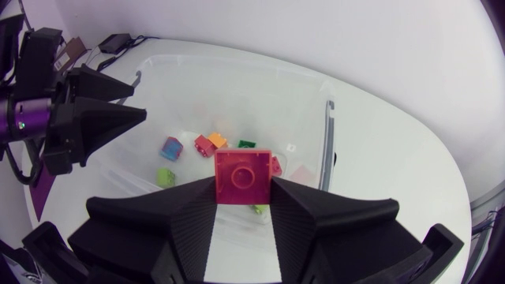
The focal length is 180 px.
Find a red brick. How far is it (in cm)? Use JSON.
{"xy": [242, 177], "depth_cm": 9.7}
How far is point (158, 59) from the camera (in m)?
0.233
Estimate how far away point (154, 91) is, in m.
0.268
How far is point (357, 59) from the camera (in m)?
0.378
